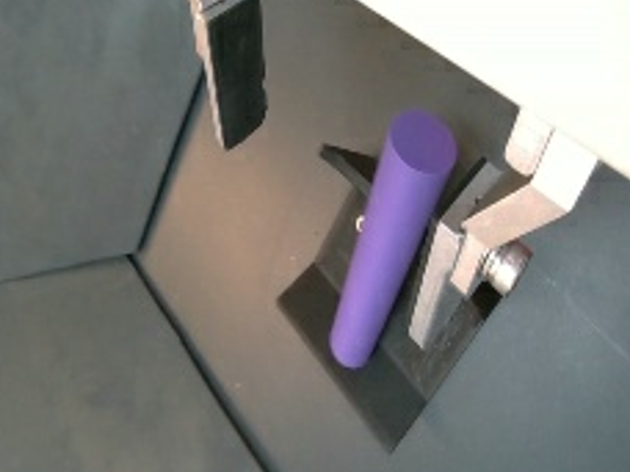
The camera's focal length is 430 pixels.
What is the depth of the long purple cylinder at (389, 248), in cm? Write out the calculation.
True size ≈ 14.9 cm
Opposite edges: (351, 369), (431, 116)
Size in pixels = √((431 - 351)² + (369 - 116)²) = 265 px
Distance = focal length × true size / size in pixels = 430 × 14.9 / 265 = 24.2 cm
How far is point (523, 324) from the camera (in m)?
0.279
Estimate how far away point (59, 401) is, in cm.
41.7
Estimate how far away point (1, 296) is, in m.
0.458
